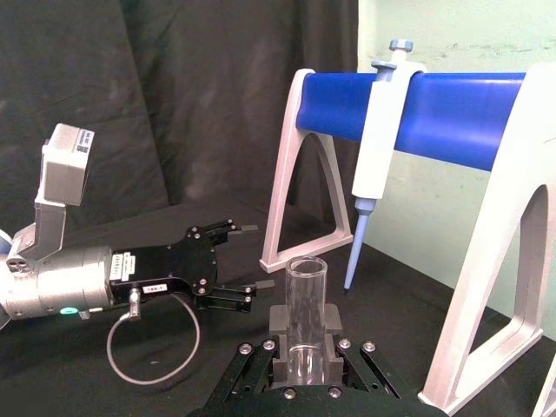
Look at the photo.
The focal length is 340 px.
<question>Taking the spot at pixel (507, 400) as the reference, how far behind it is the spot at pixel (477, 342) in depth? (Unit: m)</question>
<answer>0.062</answer>
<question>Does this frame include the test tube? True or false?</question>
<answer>True.</answer>
